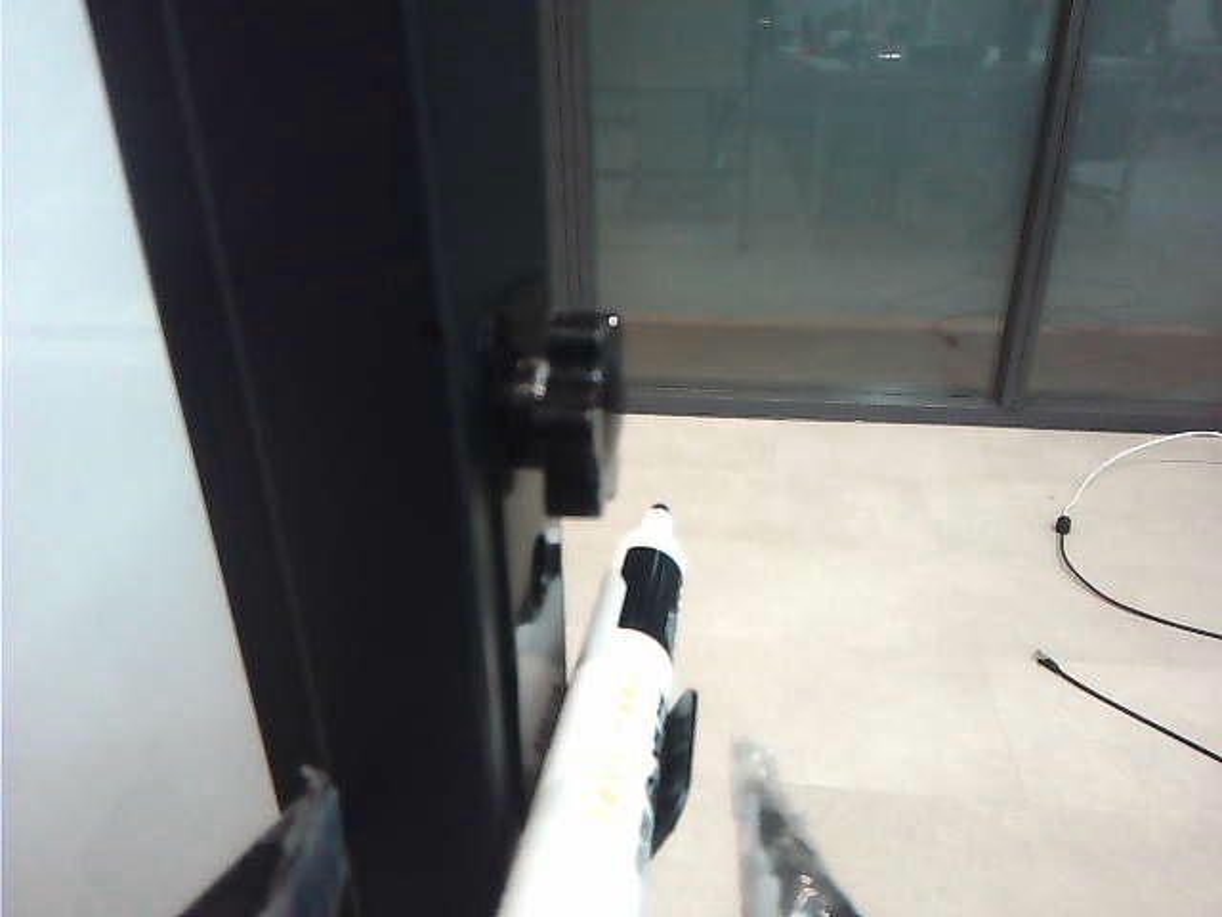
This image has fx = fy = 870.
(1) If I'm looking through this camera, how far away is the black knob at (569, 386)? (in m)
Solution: Estimated at 0.09 m.
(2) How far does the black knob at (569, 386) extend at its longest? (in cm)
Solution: Maybe 2 cm.
